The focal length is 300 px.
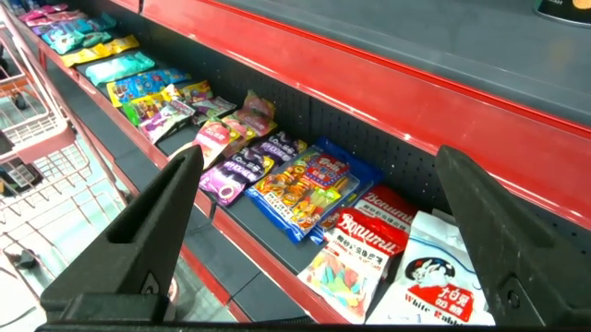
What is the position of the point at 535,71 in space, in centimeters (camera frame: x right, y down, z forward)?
(13.0, -5.2, 16.7)

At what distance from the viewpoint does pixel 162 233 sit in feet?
0.30

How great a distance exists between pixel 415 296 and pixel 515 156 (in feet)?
1.24

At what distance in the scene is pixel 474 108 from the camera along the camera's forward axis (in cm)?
15.9

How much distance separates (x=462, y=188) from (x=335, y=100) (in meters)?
0.12

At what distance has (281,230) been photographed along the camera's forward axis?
1.911 ft

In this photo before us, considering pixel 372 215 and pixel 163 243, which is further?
pixel 372 215

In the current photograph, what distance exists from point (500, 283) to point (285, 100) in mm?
745

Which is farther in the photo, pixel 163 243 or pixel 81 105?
pixel 81 105

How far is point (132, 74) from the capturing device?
1050mm

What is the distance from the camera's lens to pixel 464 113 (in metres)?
0.16

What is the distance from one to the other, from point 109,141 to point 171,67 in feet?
1.78

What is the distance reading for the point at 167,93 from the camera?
0.93 meters

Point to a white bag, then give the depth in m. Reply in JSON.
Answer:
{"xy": [434, 286], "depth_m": 0.464}

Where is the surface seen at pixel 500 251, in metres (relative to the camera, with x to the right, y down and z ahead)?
(0.058, 0.024, 0.086)

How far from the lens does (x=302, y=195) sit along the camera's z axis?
1.978 ft

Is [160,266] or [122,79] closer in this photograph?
[160,266]

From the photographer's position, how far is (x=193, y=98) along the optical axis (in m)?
0.93
